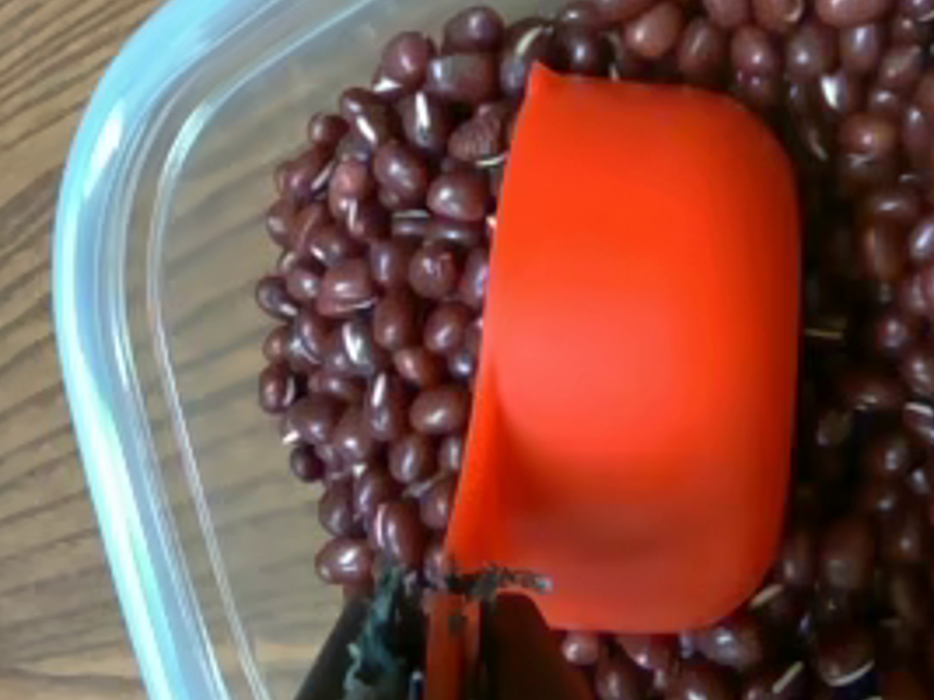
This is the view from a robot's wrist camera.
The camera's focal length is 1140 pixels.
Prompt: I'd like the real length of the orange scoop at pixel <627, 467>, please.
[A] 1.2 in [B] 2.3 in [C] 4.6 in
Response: [B]

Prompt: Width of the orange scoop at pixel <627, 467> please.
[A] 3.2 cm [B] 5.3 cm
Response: [A]

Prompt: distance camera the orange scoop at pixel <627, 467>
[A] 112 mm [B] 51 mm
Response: [A]

